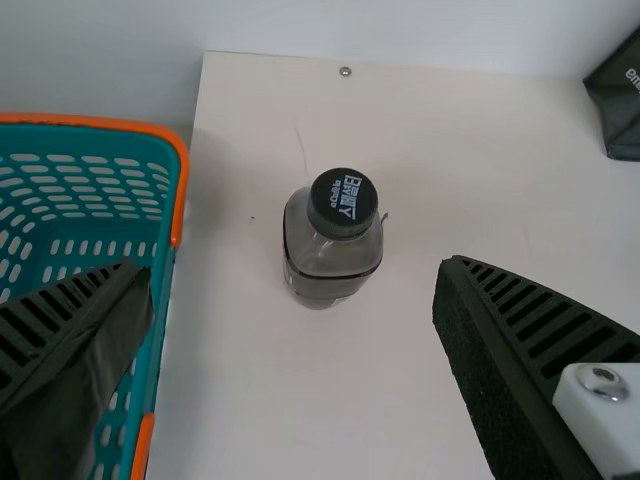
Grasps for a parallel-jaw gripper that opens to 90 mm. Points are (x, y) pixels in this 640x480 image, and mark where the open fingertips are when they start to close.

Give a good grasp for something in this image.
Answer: [[298, 176], [386, 253]]

